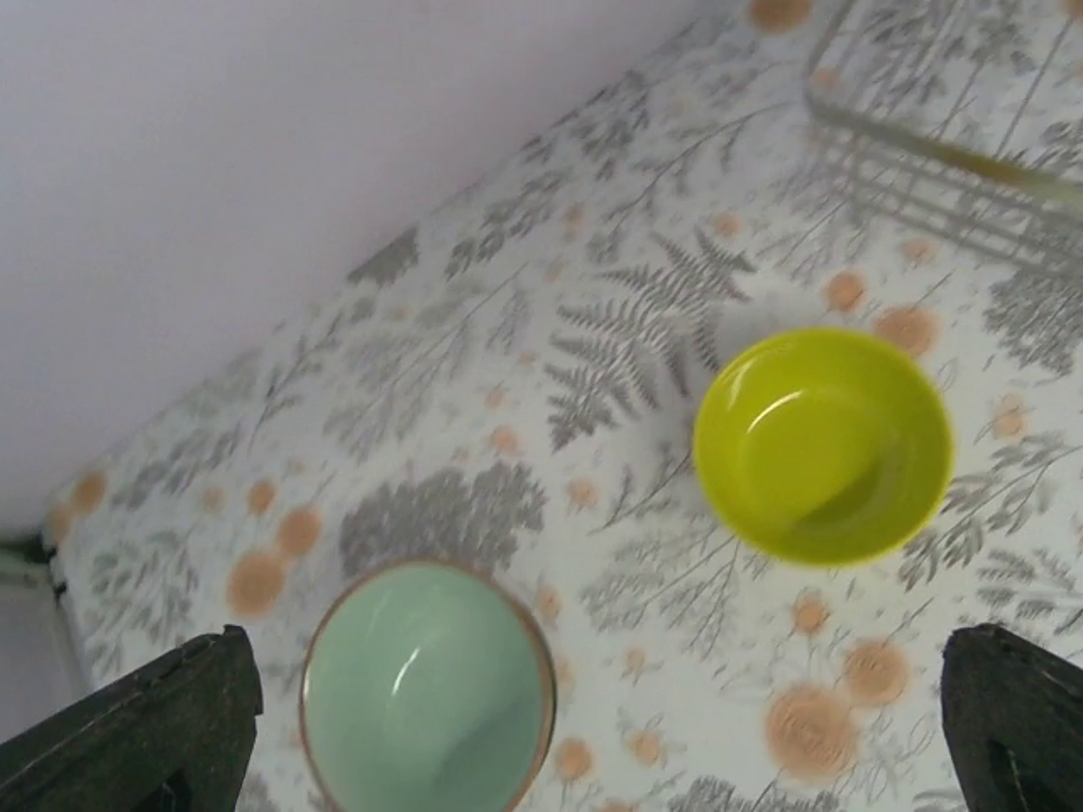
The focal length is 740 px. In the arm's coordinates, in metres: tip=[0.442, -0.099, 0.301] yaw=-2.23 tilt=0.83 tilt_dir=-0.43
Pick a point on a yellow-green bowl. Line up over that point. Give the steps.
Yellow-green bowl: at (819, 430)
Going straight down, the gripper lands at: (743, 677)
Gap right in the picture ≈ 0.050 m
Gap up in the picture ≈ 0.117 m
Picture right, in the arm's axes = (cos(yaw), sin(yaw)) = (cos(-2.23), sin(-2.23)) = (-0.612, -0.790)
Picture up, in the arm's axes = (-sin(yaw), cos(yaw)) = (0.790, -0.612)
Move = gap right × picture right + gap up × picture up = 0.050 × (-0.612, -0.790) + 0.117 × (0.790, -0.612) = (0.062, -0.111) m
Target = tip + move = (0.442, -0.099) + (0.062, -0.111) = (0.504, -0.210) m
Distance to move = √(0.062² + (-0.111)²) = 0.127 m
Lined up before the move (within 0.02 m)? 0.127 ≥ 0.02, so no
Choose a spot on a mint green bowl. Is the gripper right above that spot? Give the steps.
Mint green bowl: at (427, 692)
Going straight down, the gripper lands at: (743, 677)
Gap right in the picture ≈ -0.147 m
Gap up in the picture ≈ -0.006 m
Picture right, in the arm's axes = (cos(yaw), sin(yaw)) = (cos(-2.23), sin(-2.23)) = (-0.612, -0.790)
Picture up, in the arm's axes = (-sin(yaw), cos(yaw)) = (0.790, -0.612)
Move = gap right × picture right + gap up × picture up = -0.147 × (-0.612, -0.790) + (-0.006) × (0.790, -0.612) = (0.085, 0.120) m
Target = tip + move = (0.442, -0.099) + (0.085, 0.120) = (0.527, 0.021) m
Distance to move = √(0.085² + 0.120²) = 0.147 m
Lined up (within 0.02 m)? 0.147 ≥ 0.02, so no
